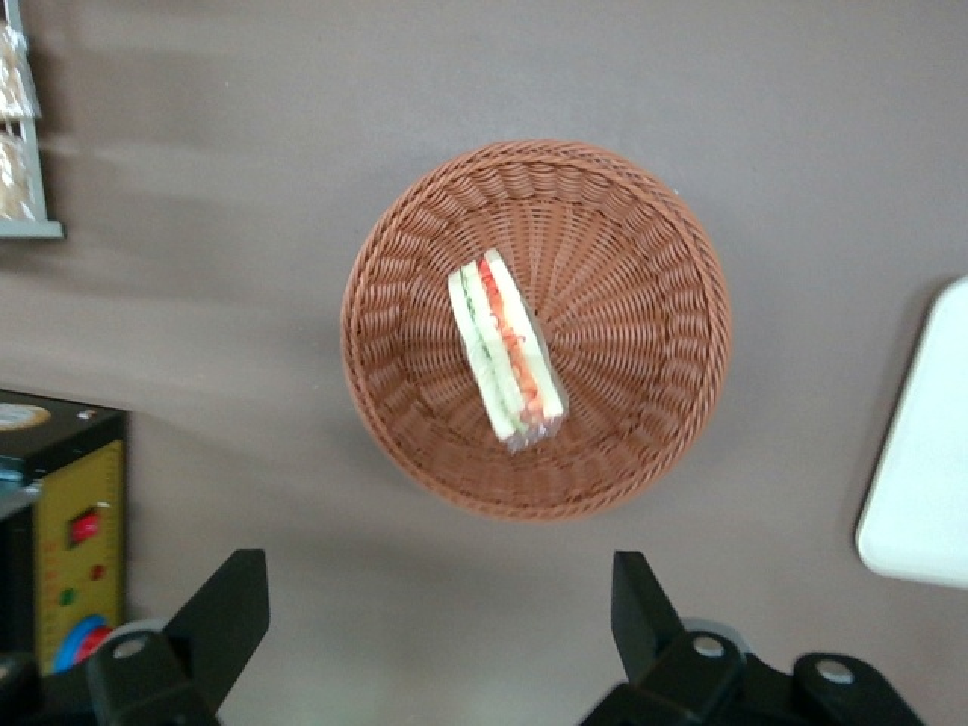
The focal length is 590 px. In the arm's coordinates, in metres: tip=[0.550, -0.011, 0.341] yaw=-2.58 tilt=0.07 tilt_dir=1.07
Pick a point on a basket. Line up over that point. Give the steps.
Basket: pixel (536, 328)
Where the gripper would land: (488, 378)
Offset right in the picture ≈ 0.032 m
Offset up in the picture ≈ 0.031 m
Picture right, in the arm's axes = (cos(yaw), sin(yaw)) = (cos(-2.58), sin(-2.58)) = (-0.846, -0.533)
Picture up, in the arm's axes = (-sin(yaw), cos(yaw)) = (0.533, -0.846)
Move = offset right × picture right + offset up × picture up = 0.032 × (-0.846, -0.533) + 0.031 × (0.533, -0.846) = (-0.011, -0.043) m
Goal = tip + move = (0.550, -0.011) + (-0.011, -0.043) = (0.539, -0.054) m
Distance to move = √((-0.011)² + (-0.043)²) = 0.044 m
Lined up before the move (within 0.02 m)? 0.044 ≥ 0.02, so no
